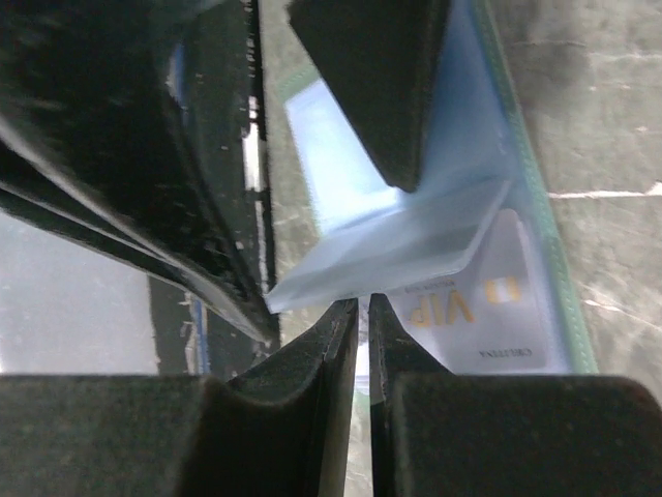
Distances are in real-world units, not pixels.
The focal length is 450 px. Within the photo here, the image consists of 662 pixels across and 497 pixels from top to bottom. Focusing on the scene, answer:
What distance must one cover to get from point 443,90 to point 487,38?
0.074 ft

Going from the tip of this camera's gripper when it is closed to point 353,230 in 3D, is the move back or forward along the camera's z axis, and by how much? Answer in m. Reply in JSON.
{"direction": "forward", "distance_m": 0.037}

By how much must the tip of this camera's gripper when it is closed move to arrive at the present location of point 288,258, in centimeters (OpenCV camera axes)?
(-3.2, -1.3, 8.4)

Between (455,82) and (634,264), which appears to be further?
(455,82)

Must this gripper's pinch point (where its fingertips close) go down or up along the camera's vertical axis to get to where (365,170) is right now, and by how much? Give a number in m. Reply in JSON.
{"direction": "up", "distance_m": 0.050}

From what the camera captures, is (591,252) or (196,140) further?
(196,140)

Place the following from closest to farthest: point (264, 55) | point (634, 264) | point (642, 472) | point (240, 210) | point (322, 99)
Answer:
point (642, 472), point (634, 264), point (322, 99), point (264, 55), point (240, 210)

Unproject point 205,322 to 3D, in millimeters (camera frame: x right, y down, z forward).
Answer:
(-76, 45, 286)

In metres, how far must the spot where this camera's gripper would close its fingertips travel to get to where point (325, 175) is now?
0.073

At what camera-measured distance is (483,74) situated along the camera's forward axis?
151 mm

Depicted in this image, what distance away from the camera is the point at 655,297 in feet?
0.417

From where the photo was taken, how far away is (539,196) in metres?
0.145

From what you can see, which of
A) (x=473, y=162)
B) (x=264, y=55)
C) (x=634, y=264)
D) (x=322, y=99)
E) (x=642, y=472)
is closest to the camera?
(x=642, y=472)

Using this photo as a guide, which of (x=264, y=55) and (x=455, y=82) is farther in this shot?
(x=264, y=55)

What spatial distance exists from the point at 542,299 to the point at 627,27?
0.086m

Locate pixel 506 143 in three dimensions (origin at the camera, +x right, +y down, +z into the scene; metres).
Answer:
(0.060, -0.036, 0.148)

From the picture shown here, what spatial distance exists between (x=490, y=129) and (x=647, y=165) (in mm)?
50

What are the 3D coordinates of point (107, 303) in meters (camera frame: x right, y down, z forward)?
(-0.173, 0.043, 0.368)

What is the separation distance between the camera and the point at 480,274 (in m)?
0.152

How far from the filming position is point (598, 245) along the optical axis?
0.136m

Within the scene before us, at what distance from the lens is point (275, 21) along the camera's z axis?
0.219 meters

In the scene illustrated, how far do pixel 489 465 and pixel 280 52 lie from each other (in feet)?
0.728

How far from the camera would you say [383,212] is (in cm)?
18.0

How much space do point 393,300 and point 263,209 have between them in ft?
0.319

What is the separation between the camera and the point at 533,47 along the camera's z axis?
0.466 ft

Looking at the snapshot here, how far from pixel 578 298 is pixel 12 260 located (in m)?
0.553

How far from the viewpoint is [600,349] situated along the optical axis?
13.9 cm
